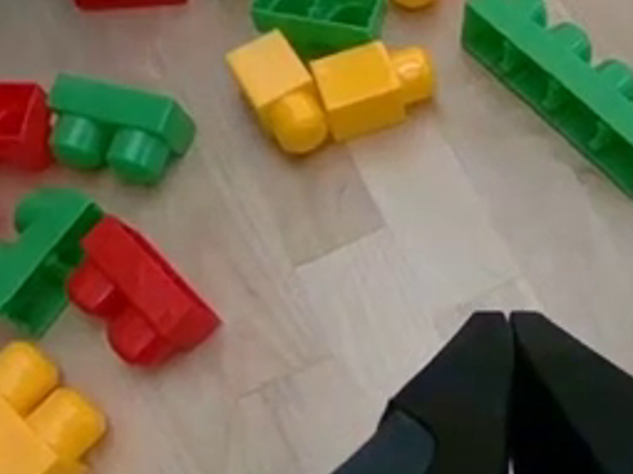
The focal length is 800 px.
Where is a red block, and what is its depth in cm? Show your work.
Location: (130, 291)
Opposite edges: (82, 241), (182, 351)
Apparent size = √((182 − 82)² + (351 − 241)²) = 149 px
Physical size ≈ 6.7 cm
Distance from the camera = focal length × physical size / apparent size = 800 × 6.7 / 149 = 36.0 cm
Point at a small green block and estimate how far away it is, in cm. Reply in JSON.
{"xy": [21, 269], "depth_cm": 34.9}
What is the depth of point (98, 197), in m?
0.399
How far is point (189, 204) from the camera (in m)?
0.395
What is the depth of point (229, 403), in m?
0.351
